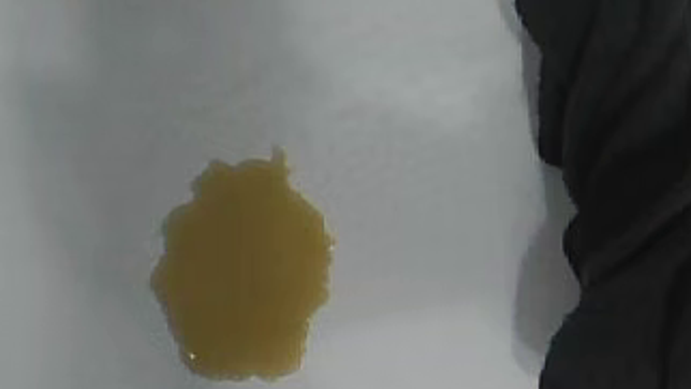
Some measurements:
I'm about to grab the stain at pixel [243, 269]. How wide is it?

Best guess: 4.9 cm.

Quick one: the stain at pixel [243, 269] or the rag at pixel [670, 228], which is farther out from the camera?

The stain, by depth.

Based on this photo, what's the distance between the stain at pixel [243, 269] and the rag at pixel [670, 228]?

approx 11.7 cm

